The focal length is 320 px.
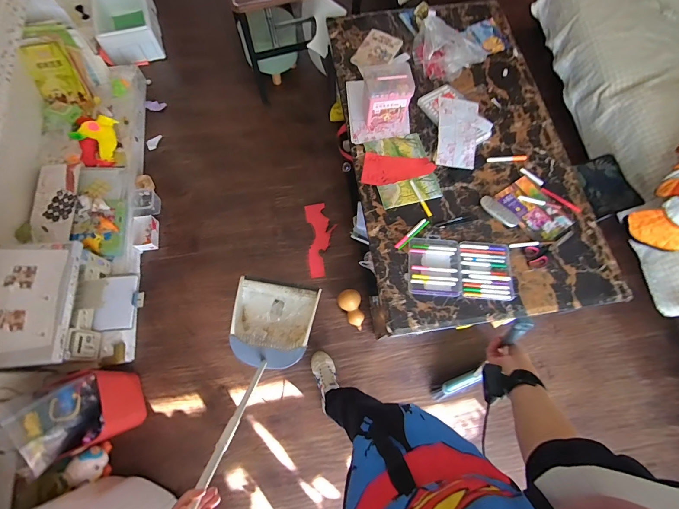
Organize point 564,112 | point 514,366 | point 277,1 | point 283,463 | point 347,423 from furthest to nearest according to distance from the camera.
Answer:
point 564,112 → point 277,1 → point 283,463 → point 347,423 → point 514,366

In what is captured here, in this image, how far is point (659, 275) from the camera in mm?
1346

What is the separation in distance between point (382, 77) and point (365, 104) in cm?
13.3

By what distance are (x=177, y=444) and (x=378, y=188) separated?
1.25m

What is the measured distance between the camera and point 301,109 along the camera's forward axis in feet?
5.90

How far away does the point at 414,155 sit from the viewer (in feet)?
3.92

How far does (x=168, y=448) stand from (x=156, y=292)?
0.62 m

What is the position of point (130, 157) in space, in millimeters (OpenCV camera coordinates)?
(-1020, -476, 1578)

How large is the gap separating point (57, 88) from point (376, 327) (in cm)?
188.3

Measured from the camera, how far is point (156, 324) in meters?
1.39

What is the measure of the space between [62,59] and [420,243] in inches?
72.26

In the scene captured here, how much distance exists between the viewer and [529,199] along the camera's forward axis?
1153mm

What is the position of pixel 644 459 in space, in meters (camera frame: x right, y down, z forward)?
(1.213, 0.816, 1.287)

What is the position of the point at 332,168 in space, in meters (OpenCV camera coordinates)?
(-0.036, -0.435, 1.631)

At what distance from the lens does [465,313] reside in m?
1.02

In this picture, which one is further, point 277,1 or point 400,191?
point 277,1

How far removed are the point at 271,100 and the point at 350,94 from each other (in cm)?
76.7

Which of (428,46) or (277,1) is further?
(277,1)

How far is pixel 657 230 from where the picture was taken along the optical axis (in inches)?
48.60

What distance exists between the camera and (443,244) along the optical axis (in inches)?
42.45

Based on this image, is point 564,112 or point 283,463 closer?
point 283,463

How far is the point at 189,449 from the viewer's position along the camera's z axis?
1.25 meters

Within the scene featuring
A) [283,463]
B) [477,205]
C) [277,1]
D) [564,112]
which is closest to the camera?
[477,205]
